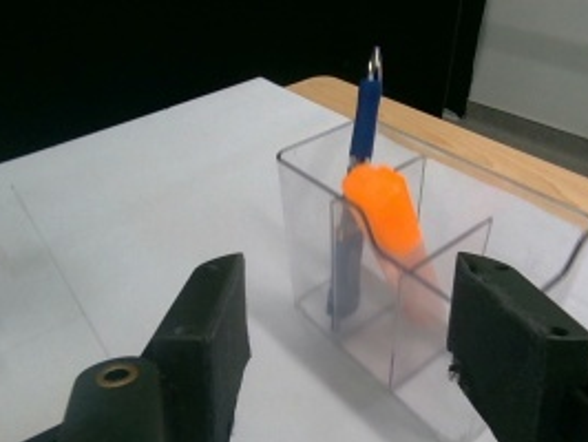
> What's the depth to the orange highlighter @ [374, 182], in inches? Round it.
7 in
